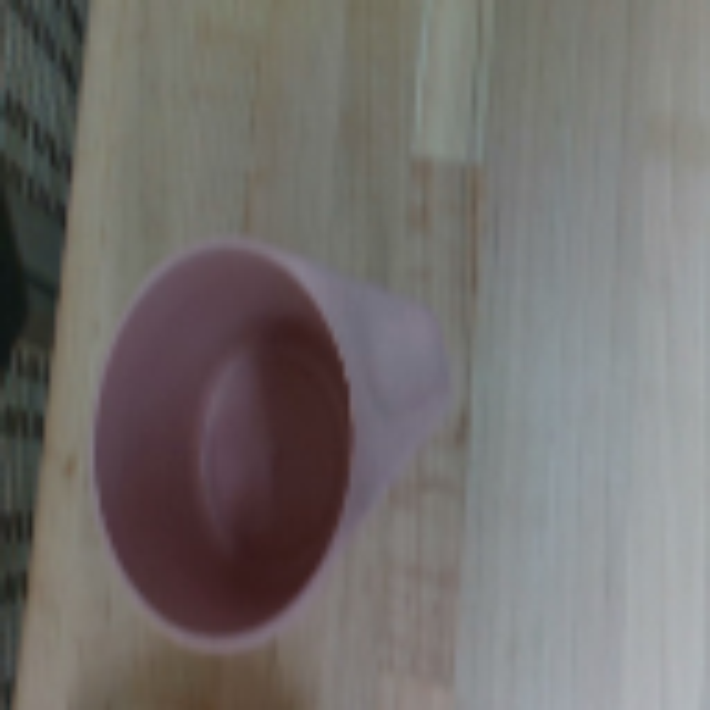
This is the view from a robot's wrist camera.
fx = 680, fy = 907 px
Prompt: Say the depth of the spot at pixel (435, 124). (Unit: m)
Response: Estimated at 0.295 metres.

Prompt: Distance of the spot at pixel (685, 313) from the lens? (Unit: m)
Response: Around 0.283 metres.

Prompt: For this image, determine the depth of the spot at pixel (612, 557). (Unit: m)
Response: I'd estimate 0.280 metres.

